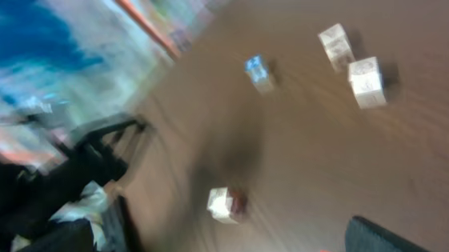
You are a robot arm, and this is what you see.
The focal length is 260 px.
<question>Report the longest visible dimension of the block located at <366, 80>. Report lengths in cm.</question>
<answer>5.7cm.</answer>
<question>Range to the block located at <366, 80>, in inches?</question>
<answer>11.9in.</answer>
